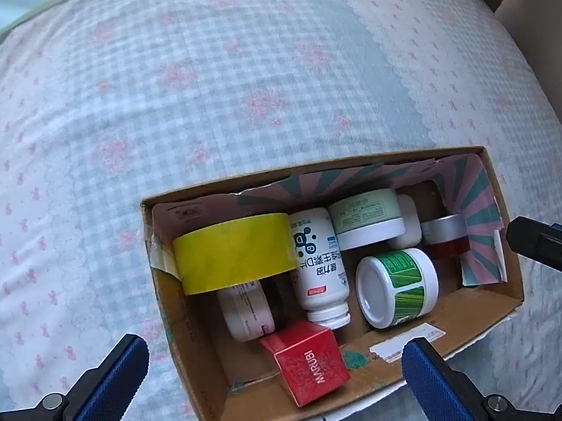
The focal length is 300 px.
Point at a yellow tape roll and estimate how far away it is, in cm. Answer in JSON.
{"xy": [253, 248], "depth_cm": 19.6}
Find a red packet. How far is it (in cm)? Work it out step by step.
Pixel: (304, 349)
Edge pixels: (281, 372), (337, 344)
Span in pixels = sqrt((337 - 281)^2 + (372 - 344)^2) = 63 px
Physical span: about 3.9 cm
Distance from the camera = focal length * physical span / span in pixels = 300 * 3.9 / 63 = 18.6 cm
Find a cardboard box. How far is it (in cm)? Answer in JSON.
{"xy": [231, 380], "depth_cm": 26.4}
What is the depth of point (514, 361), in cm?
31.5
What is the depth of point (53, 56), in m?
0.26
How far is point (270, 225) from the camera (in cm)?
20.4
